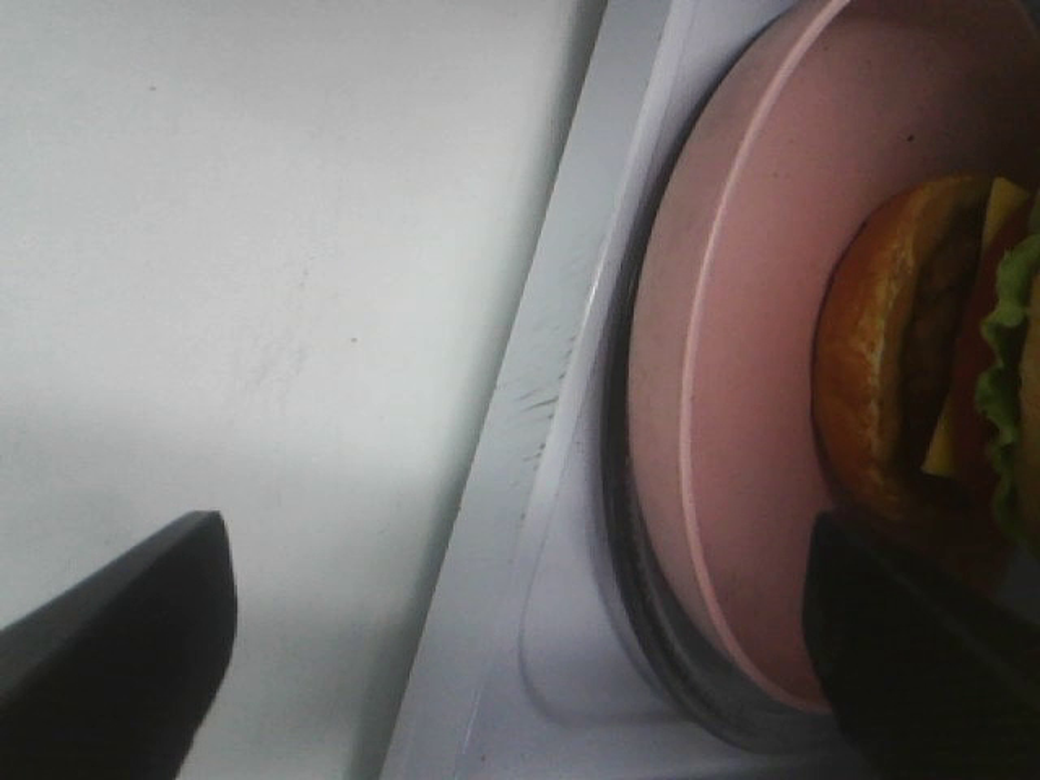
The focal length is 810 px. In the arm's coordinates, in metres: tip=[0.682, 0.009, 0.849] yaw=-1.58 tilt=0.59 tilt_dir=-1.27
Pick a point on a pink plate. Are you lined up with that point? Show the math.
Pink plate: pixel (862, 98)
Going straight down, the gripper lands at: (289, 410)
Error right in the image ≈ 0.161 m
Error up in the image ≈ 0.084 m
Image right, in the arm's axes = (cos(yaw), sin(yaw)) = (cos(-1.58), sin(-1.58)) = (-0.009, -1.000)
Image up, in the arm's axes = (-sin(yaw), cos(yaw)) = (1.000, -0.009)
Move = error right × image right + error up × image up = 0.161 × (-0.009, -1.000) + 0.084 × (1.000, -0.009) = (0.083, -0.162) m
New position = tip + move = (0.682, 0.009) + (0.083, -0.162) = (0.765, -0.153) m
Distance to move = √(0.083² + (-0.162)²) = 0.182 m
Lined up (within 0.02 m)? 0.182 ≥ 0.02, so no
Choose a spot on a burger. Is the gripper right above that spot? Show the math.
Burger: pixel (927, 358)
Going straight down, the gripper lands at: (289, 410)
Error right in the image ≈ 0.151 m
Error up in the image ≈ 0.012 m
Image right, in the arm's axes = (cos(yaw), sin(yaw)) = (cos(-1.58), sin(-1.58)) = (-0.009, -1.000)
Image up, in the arm's axes = (-sin(yaw), cos(yaw)) = (1.000, -0.009)
Move = error right × image right + error up × image up = 0.151 × (-0.009, -1.000) + 0.012 × (1.000, -0.009) = (0.011, -0.151) m
New position = tip + move = (0.682, 0.009) + (0.011, -0.151) = (0.693, -0.142) m
Distance to move = √(0.011² + (-0.151)²) = 0.151 m
Lined up (within 0.02 m)? 0.151 ≥ 0.02, so no
